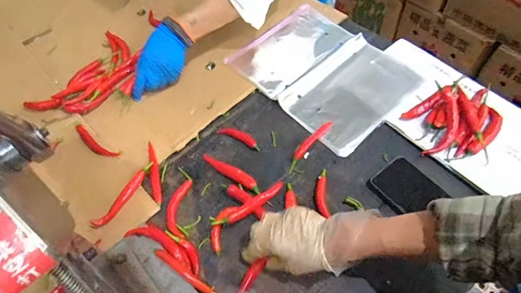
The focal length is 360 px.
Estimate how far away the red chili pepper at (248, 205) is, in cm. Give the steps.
Edges: (214, 224), (283, 182)
Real size ≈ 13.1 cm
Size in pixels = √((283 - 214)² + (224 - 182)²) = 81 px
Depth = focal length · real size / size in pixels = 360 · 13.1 / 81 = 58.2 cm
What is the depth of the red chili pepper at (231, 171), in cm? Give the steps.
Edges: (202, 156), (258, 188)
Real size ≈ 11.2 cm
Size in pixels = √((258 - 202)² + (188 - 156)²) = 64 px
Depth = focal length · real size / size in pixels = 360 · 11.2 / 64 = 63.0 cm
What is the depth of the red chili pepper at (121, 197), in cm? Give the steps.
Edges: (151, 164), (92, 227)
Real size ≈ 14.5 cm
Size in pixels = √((151 - 92)² + (227 - 164)²) = 86 px
Depth = focal length · real size / size in pixels = 360 · 14.5 / 86 = 60.7 cm
